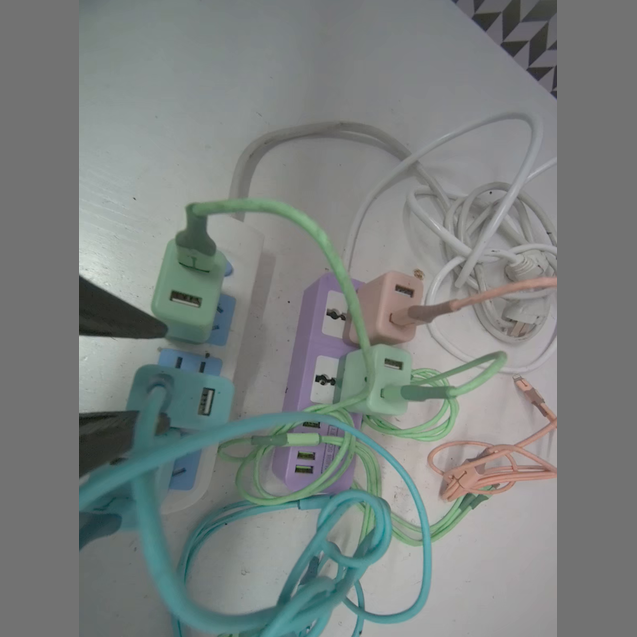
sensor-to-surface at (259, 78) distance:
26 centimeters
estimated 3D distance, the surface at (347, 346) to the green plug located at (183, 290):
11 centimeters
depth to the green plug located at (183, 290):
13 centimeters
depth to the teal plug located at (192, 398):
11 centimeters
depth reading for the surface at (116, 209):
19 centimeters
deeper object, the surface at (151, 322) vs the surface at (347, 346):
the surface at (347, 346)
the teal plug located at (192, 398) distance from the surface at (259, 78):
27 centimeters
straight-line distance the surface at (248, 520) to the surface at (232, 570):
3 centimeters
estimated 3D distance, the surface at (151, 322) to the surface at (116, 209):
15 centimeters
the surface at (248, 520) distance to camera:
17 centimeters
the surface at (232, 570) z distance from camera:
15 centimeters
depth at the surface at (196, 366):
15 centimeters
